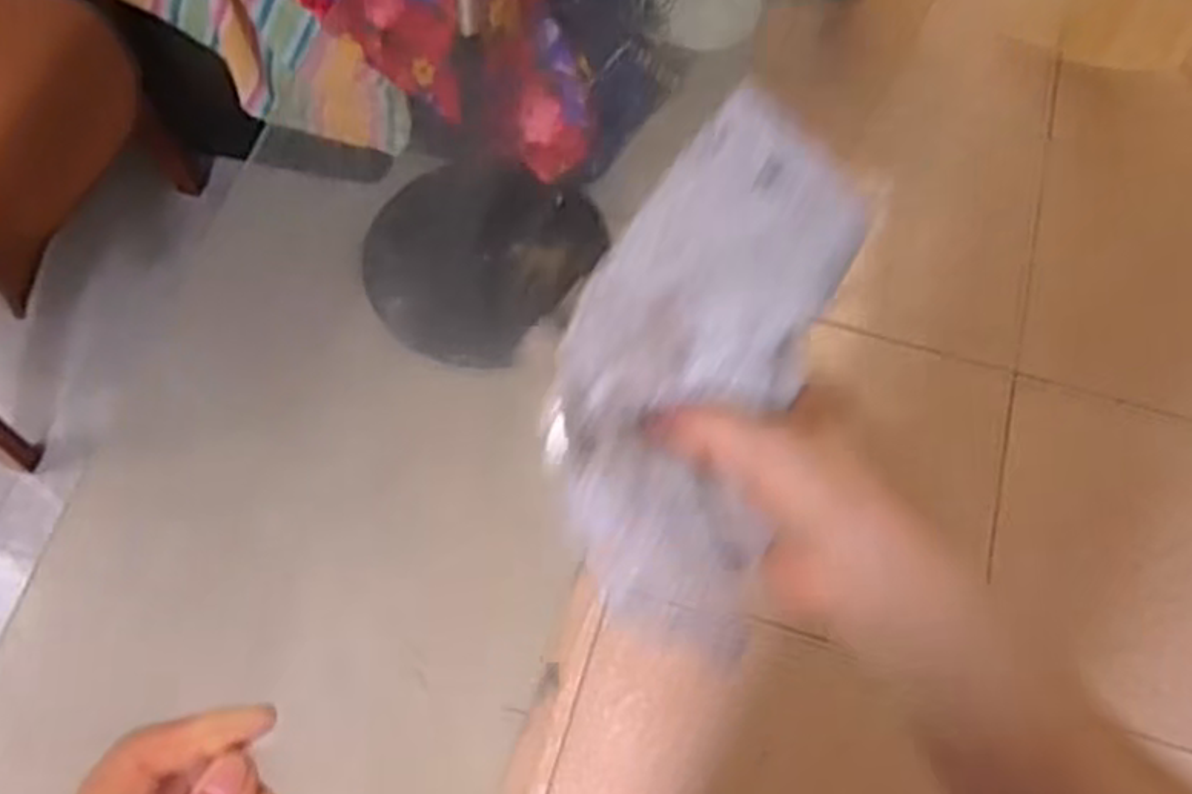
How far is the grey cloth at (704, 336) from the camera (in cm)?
40.7
